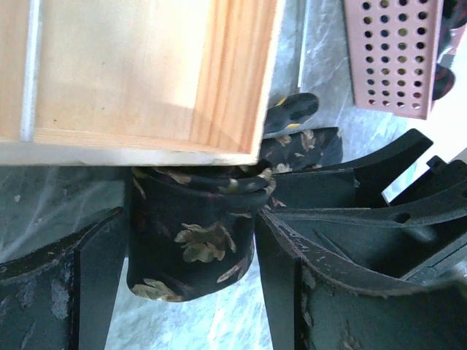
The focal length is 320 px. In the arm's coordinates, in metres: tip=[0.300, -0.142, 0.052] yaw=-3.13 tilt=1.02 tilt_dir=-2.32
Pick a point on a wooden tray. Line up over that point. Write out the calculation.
Wooden tray: pixel (52, 82)
Spot straight below the gripper: (190, 213)
Error right in the image ≈ -0.044 m
Error up in the image ≈ 0.059 m
Image right, in the arm's axes = (cos(yaw), sin(yaw)) = (cos(-3.13), sin(-3.13)) = (-1.000, -0.012)
Image up, in the arm's axes = (-sin(yaw), cos(yaw)) = (0.012, -1.000)
Move = error right × image right + error up × image up = -0.044 × (-1.000, -0.012) + 0.059 × (0.012, -1.000) = (0.045, -0.058) m
New position = tip + move = (0.300, -0.142) + (0.045, -0.058) = (0.345, -0.200) m
Distance to move = √(0.045² + (-0.058)²) = 0.073 m
Already lined up (within 0.02 m)? 0.073 ≥ 0.02, so no
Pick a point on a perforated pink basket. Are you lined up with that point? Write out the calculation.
Perforated pink basket: pixel (392, 25)
Spot straight below the gripper: (190, 213)
Error right in the image ≈ 0.261 m
Error up in the image ≈ 0.129 m
Image right, in the arm's axes = (cos(yaw), sin(yaw)) = (cos(-3.13), sin(-3.13)) = (-1.000, -0.012)
Image up, in the arm's axes = (-sin(yaw), cos(yaw)) = (0.012, -1.000)
Move = error right × image right + error up × image up = 0.261 × (-1.000, -0.012) + 0.129 × (0.012, -1.000) = (-0.259, -0.132) m
New position = tip + move = (0.300, -0.142) + (-0.259, -0.132) = (0.041, -0.274) m
Distance to move = √((-0.259)² + (-0.132)²) = 0.291 m
Lined up (within 0.02 m)? 0.291 ≥ 0.02, so no
